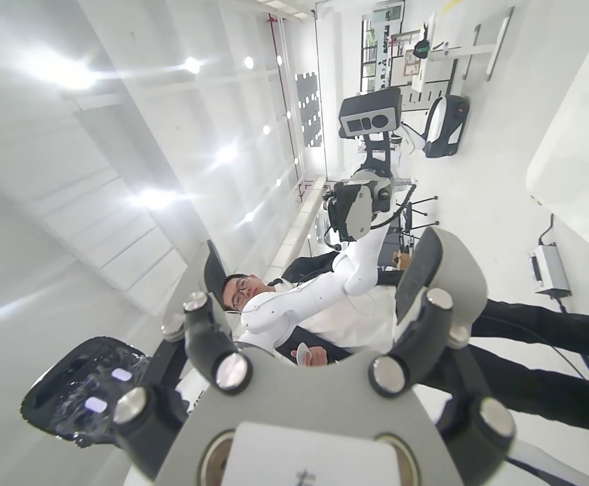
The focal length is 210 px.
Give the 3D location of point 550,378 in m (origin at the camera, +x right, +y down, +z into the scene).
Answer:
(0.748, 0.476, 0.638)

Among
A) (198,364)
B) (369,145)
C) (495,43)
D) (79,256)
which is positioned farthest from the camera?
(79,256)

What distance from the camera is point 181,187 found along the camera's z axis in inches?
130.80

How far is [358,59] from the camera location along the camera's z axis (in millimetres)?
5371

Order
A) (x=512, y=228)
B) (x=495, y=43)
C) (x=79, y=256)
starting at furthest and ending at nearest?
(x=79, y=256) → (x=495, y=43) → (x=512, y=228)

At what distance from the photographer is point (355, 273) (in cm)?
51.5

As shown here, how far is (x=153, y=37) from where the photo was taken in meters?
2.886

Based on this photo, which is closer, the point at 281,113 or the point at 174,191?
the point at 174,191

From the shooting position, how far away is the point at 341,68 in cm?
557.0

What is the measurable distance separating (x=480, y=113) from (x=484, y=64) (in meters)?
0.474

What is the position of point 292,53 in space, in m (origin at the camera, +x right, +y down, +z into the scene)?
(-0.549, -4.899, 5.773)

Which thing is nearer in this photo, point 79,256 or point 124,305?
point 79,256

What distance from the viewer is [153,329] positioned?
3015 mm

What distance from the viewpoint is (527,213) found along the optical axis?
54.11 inches

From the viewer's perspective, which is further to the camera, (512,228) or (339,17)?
(339,17)

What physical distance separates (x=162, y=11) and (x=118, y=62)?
1.175 metres

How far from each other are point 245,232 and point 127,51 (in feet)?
10.740

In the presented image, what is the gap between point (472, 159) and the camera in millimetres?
2172

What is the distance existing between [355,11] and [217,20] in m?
3.346

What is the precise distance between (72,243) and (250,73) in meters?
4.455

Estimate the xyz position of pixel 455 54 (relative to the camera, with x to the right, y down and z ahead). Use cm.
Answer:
(132.7, -160.2, 189.5)

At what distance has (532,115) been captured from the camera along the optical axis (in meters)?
1.390

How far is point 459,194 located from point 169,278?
420.8cm
